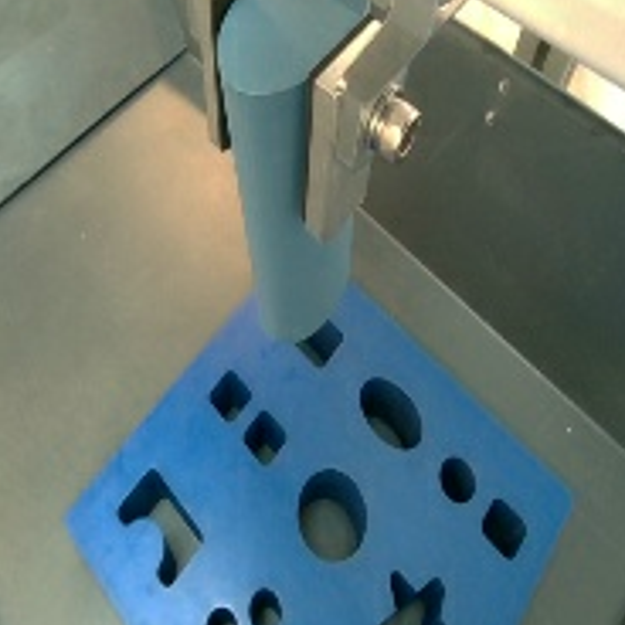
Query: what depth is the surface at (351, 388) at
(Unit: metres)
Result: 0.373
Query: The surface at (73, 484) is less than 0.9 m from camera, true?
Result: Yep
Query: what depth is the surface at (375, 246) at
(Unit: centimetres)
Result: 48.3
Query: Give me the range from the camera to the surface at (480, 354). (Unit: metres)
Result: 0.449
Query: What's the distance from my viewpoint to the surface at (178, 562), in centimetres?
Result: 35.8
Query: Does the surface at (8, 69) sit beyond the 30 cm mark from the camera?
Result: Yep
